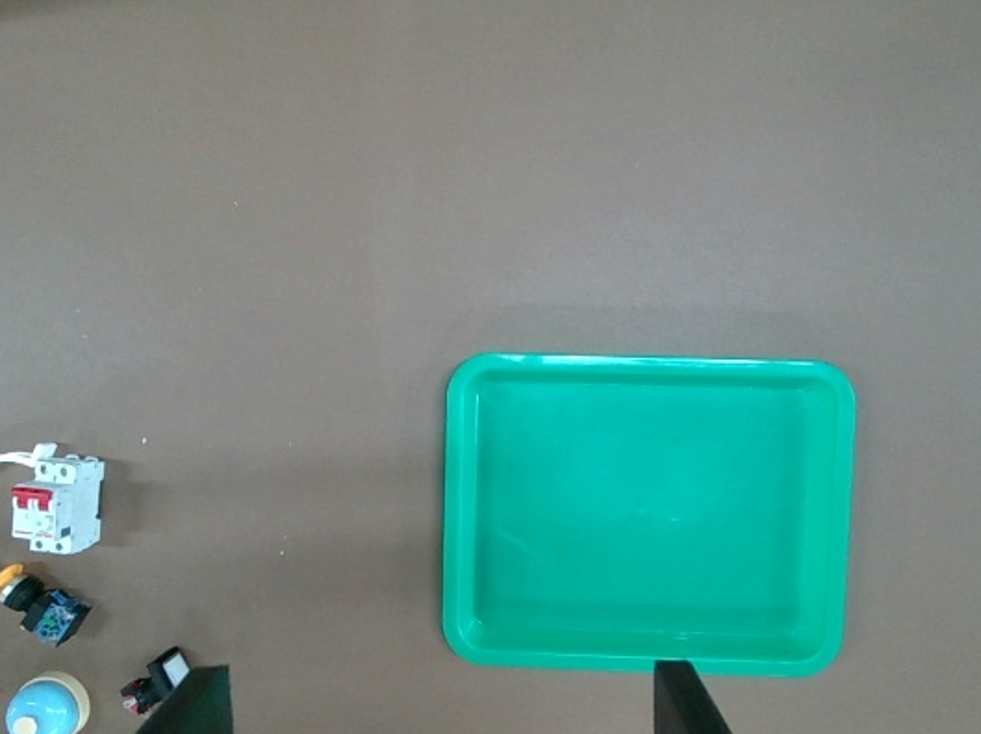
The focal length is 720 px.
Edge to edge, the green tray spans 33 cm.
